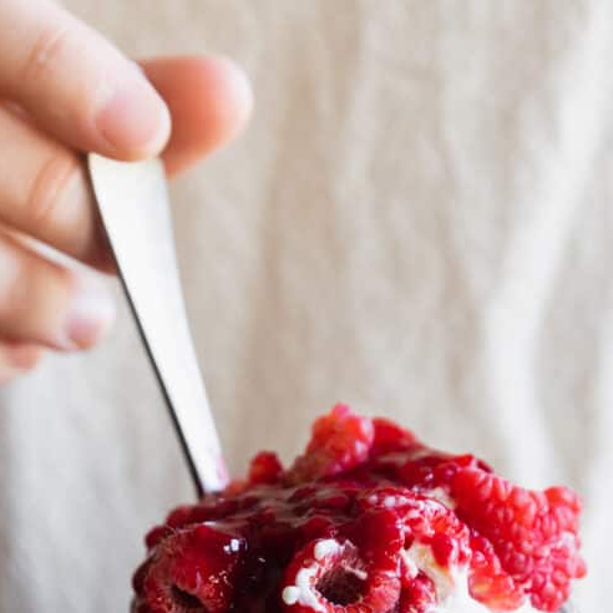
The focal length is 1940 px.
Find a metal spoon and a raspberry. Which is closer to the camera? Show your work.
Metal spoon: at (160, 300), depth ≈ 39.0 cm
Raspberry: at (525, 532), depth ≈ 33.4 cm
Depths: 33.4 < 39.0
Closer: raspberry
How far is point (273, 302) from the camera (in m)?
0.485
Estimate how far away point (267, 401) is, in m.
0.489
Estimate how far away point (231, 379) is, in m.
0.491
